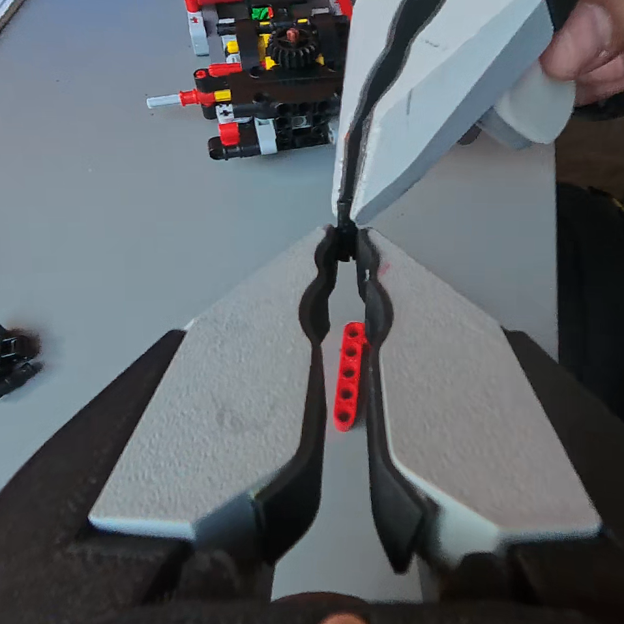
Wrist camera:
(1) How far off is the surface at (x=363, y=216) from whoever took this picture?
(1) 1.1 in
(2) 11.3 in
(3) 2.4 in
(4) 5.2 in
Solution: (4)
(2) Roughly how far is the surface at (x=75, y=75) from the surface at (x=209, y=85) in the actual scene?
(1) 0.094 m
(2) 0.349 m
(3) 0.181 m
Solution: (1)
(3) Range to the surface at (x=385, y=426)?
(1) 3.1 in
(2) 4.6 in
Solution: (1)
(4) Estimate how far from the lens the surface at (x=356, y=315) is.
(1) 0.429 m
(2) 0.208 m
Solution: (2)
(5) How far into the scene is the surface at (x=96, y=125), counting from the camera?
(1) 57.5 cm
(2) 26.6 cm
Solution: (2)
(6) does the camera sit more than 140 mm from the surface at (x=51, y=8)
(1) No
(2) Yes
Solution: (2)
